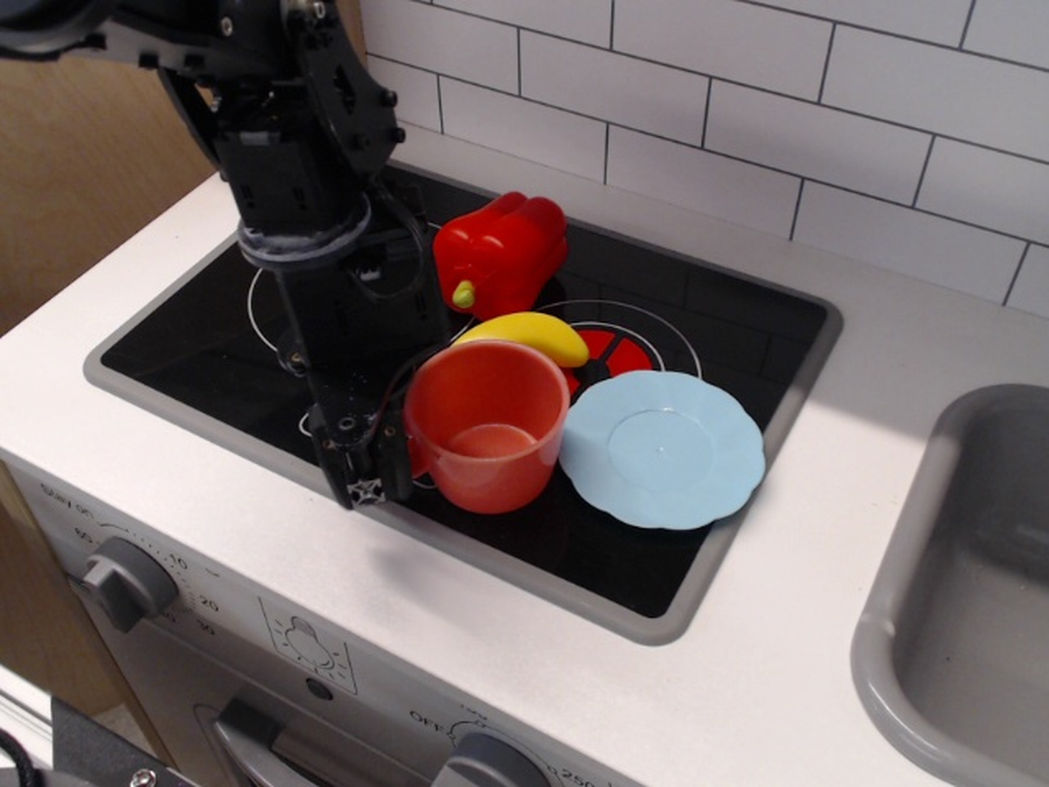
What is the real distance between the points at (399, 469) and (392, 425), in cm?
3.2
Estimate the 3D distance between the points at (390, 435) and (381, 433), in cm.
0.3
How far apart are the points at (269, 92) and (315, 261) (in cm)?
4.9
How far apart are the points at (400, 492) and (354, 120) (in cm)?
13.7
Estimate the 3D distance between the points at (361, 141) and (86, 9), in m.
0.101
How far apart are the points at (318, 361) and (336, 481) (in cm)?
4.3
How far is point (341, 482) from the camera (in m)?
0.333
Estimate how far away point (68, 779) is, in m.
0.258
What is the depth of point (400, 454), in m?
0.327
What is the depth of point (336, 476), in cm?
32.9
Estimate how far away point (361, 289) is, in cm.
29.7
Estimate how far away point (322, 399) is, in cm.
30.3
